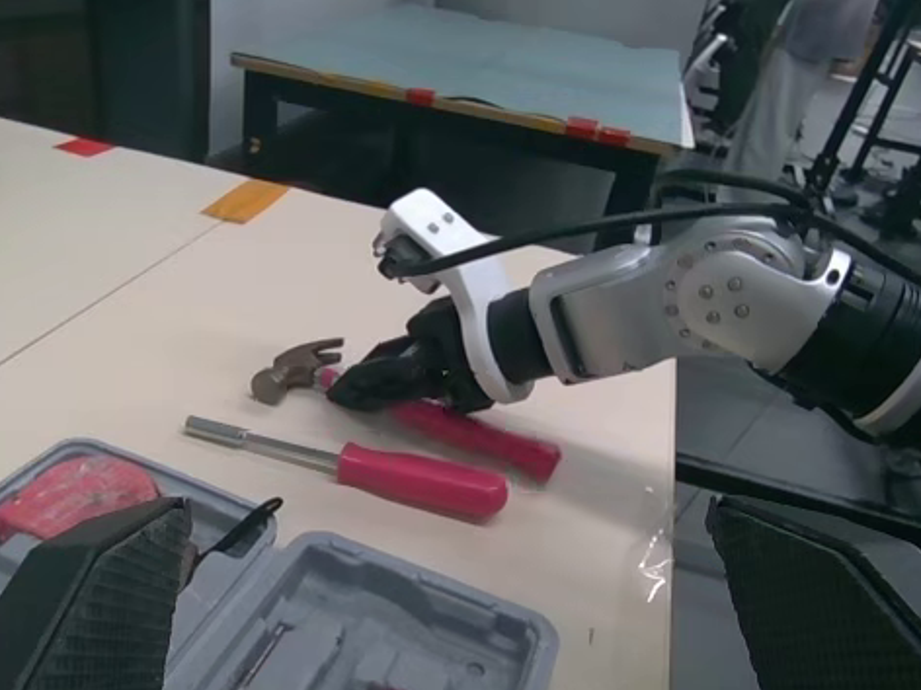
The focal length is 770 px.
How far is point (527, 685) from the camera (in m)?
0.284
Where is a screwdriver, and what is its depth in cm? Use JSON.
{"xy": [426, 482], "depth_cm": 38.4}
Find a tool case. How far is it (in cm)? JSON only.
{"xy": [317, 628], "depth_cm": 29.6}
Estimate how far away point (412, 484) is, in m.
0.386
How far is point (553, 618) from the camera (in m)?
0.341
